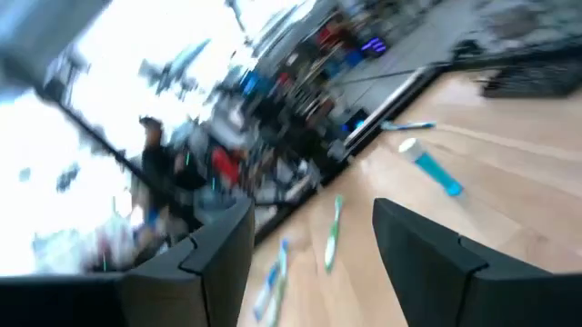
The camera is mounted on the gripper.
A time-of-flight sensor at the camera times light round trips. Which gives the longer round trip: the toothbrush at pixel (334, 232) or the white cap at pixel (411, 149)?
the toothbrush

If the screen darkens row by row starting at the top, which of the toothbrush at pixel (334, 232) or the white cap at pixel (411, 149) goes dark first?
the white cap

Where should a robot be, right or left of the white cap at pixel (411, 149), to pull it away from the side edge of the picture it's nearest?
left

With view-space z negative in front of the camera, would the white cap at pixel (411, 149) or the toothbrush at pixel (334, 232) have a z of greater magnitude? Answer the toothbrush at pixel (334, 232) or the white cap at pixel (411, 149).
the toothbrush

